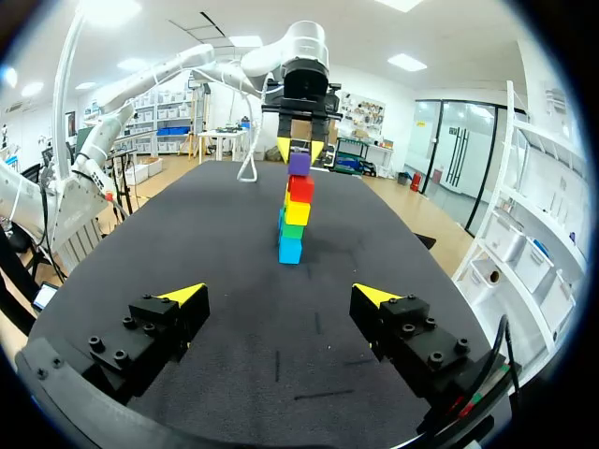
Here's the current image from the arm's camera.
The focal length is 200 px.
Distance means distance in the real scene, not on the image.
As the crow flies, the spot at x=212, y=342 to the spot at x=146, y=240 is 22.7 cm.
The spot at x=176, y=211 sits 38.4 cm from the camera.
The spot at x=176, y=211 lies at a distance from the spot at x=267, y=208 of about 20.7 cm.
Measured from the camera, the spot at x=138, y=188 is 224.1 cm away.
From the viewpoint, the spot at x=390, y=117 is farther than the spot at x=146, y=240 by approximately 373.3 cm.
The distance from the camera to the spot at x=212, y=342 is 16.4 cm.
